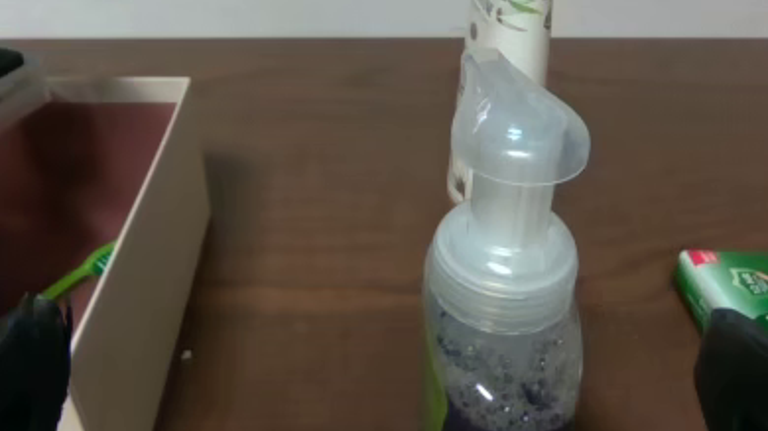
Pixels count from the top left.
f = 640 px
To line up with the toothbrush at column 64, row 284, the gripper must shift left.
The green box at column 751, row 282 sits 0.301 m from the camera.
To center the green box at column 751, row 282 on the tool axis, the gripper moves 0.175 m right and 0.122 m down.
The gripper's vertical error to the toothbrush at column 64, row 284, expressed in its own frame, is 0.140 m down.
